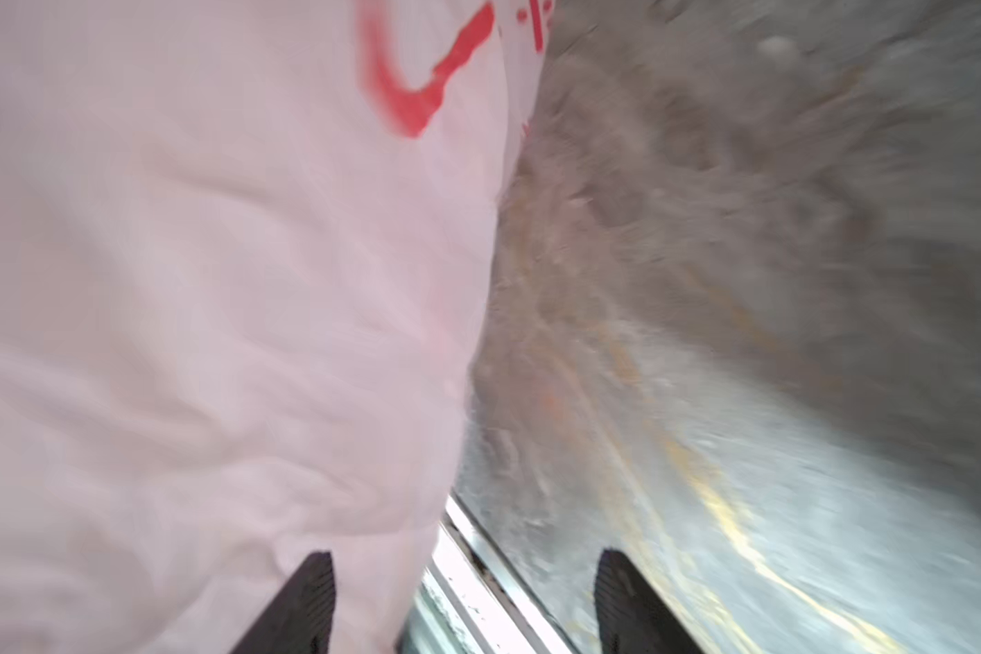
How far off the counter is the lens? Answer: 19.8 cm.
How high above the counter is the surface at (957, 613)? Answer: 0.0 cm.
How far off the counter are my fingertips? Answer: 12.7 cm.
